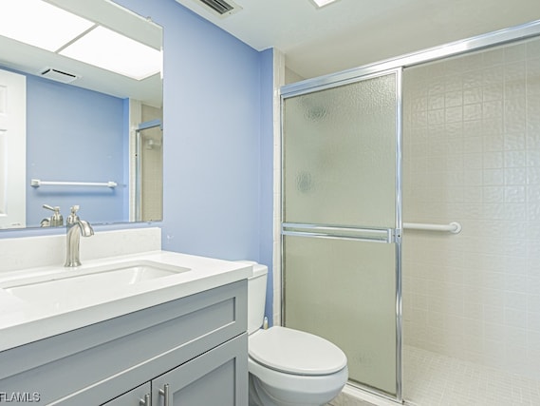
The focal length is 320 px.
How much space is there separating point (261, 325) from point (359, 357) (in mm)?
591

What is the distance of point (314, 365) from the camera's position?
1370 mm

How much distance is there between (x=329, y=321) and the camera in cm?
195

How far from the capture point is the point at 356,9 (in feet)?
5.61

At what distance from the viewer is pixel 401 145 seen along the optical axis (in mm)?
1638

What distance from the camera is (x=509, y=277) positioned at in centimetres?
203

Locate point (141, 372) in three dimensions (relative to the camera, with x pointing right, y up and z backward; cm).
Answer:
(-32, -43, -82)

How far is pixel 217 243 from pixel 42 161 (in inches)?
37.3

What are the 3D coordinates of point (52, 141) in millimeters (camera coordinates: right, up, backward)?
(-821, 233, -1236)

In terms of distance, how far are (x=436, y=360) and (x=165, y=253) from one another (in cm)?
198

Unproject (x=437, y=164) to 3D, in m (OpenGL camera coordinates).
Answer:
(1.24, 0.28, -2.30)

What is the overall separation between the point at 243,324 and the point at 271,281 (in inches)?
40.2

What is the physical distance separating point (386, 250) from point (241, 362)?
3.23 ft

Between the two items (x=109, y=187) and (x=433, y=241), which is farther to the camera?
(x=433, y=241)

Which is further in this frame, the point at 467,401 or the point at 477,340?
the point at 477,340

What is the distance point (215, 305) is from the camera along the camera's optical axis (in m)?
1.03

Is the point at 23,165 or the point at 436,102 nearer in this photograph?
the point at 23,165

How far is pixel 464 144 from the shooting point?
219 centimetres

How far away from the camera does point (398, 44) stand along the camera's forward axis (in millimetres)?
2087

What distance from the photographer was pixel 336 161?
190 cm

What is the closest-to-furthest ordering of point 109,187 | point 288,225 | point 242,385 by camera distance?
point 242,385, point 109,187, point 288,225

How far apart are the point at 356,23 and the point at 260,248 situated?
1519mm

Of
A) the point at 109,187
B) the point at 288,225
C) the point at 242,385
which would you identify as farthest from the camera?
the point at 288,225
